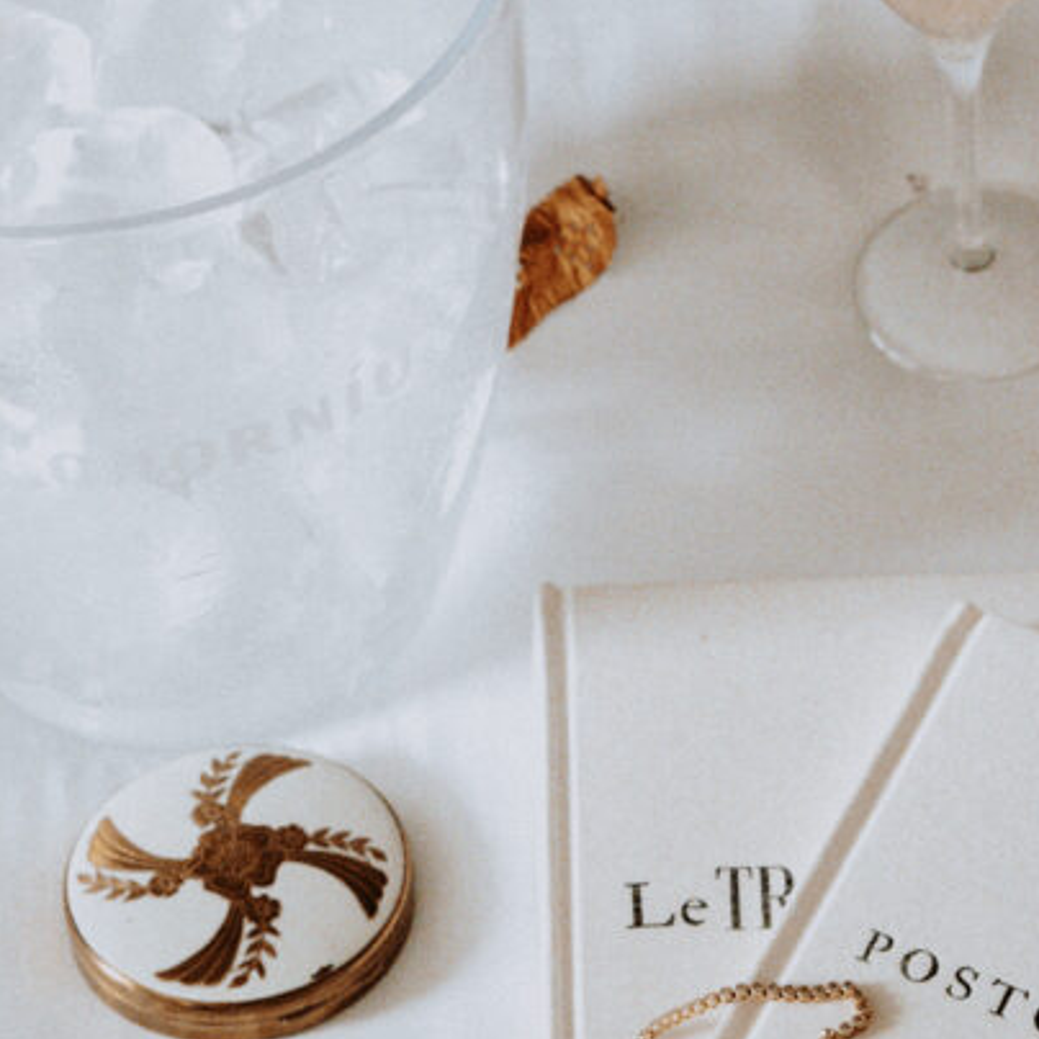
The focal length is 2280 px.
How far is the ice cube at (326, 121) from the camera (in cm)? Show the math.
Edge pixels: (232, 160), (407, 74)
Real span ≈ 6.4 cm
Span in pixels = √((407 - 232)² + (160 - 74)²) = 195 px
Distance from the camera = focal length × real span / span in pixels = 2280 × 6.4 / 195 = 74.8 cm
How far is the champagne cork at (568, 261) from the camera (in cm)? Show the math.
Edge pixels: (596, 178), (510, 348)
Real span ≈ 6.9 cm
Span in pixels = √((596 - 510)² + (348 - 178)²) = 191 px
Distance from the camera = focal length × real span / span in pixels = 2280 × 6.9 / 191 = 82.4 cm
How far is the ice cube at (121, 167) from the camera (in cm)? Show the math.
Edge pixels: (4, 188), (234, 157)
Real span ≈ 7.1 cm
Span in pixels = √((234 - 4)² + (188 - 157)²) = 232 px
Distance from the camera = focal length × real span / span in pixels = 2280 × 7.1 / 232 = 69.8 cm
